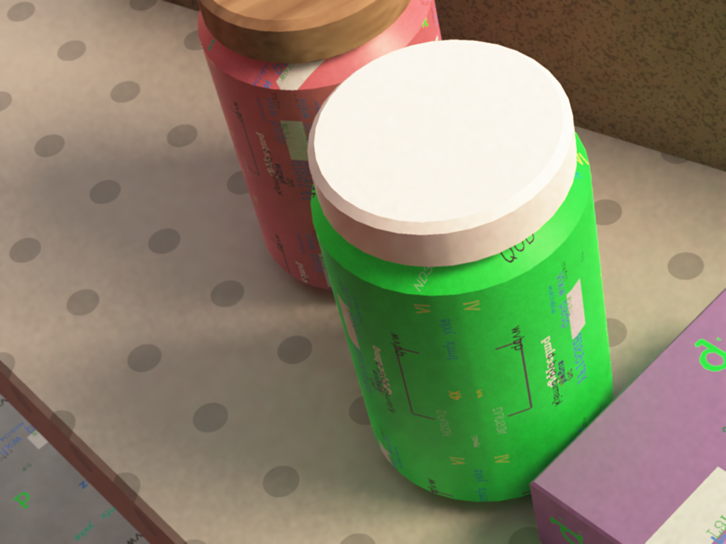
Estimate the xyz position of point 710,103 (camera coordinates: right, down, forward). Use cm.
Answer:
(10.0, -4.8, 52.0)

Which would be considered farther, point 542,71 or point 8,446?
point 8,446

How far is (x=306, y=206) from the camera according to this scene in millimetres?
500

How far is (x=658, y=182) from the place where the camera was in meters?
0.541

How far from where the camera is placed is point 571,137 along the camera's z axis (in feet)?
1.336

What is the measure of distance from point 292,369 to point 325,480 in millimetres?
40

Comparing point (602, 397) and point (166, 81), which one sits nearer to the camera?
point (602, 397)

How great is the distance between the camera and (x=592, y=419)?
46.8 cm

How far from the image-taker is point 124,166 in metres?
0.584

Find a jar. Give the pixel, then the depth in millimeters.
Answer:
[463, 263], 403 millimeters

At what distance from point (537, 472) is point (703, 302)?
80 mm

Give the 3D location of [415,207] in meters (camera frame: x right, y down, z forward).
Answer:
(0.012, -0.014, 0.399)

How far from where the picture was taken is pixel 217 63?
474 mm

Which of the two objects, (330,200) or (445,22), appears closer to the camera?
(330,200)

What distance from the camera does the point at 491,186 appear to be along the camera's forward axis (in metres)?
0.399

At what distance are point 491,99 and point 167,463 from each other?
0.154m

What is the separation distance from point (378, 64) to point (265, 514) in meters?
0.133

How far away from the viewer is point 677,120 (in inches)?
21.00
